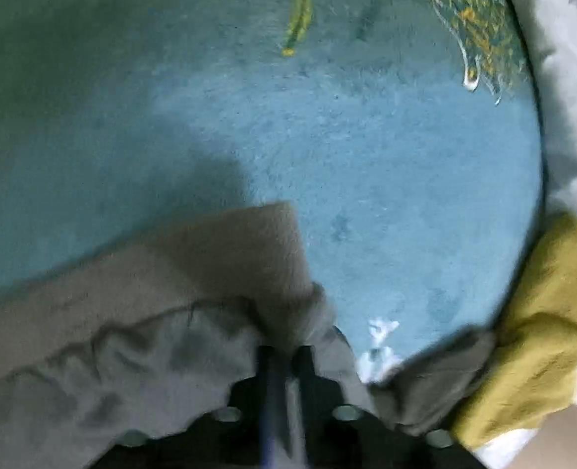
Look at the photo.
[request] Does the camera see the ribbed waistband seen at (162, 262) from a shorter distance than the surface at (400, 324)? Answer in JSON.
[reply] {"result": true}
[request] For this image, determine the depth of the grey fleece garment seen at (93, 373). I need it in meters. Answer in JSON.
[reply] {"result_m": 0.12}
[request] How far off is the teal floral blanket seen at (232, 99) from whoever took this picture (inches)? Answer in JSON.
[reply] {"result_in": 5}
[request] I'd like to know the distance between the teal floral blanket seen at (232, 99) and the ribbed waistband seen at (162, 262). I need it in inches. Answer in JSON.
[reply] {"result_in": 3}
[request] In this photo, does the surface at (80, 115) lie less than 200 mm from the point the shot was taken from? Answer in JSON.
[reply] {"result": true}
